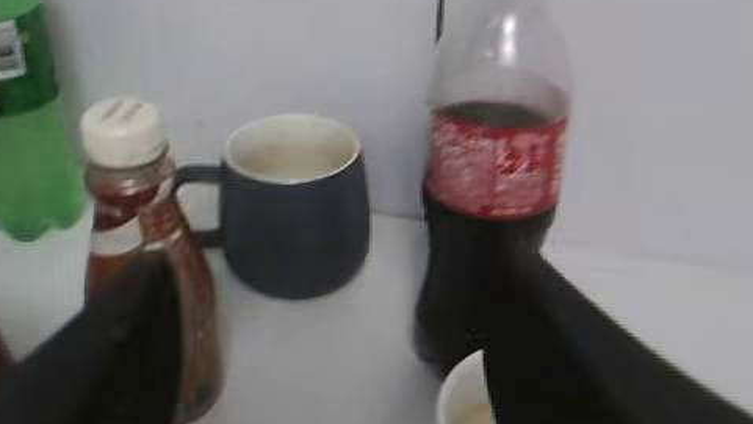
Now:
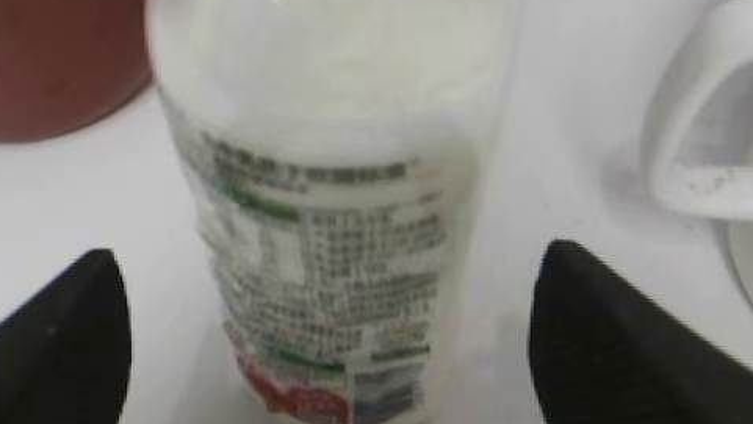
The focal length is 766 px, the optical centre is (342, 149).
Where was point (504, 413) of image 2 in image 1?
out of view
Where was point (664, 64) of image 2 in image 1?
out of view
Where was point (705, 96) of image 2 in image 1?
out of view
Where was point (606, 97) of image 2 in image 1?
out of view
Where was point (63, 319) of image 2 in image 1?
on the gripper
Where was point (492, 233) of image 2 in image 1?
out of view
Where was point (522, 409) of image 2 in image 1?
out of view
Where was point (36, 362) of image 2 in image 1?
on the gripper
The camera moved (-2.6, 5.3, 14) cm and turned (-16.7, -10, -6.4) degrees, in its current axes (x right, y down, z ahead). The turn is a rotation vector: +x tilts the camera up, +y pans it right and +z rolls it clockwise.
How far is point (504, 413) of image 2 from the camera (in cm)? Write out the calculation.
In image 1: out of view, so can't triangulate
Depth by eye: about 16.4 cm
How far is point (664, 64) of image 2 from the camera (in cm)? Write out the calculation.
In image 1: out of view, so can't triangulate
Depth by eye: about 23.9 cm
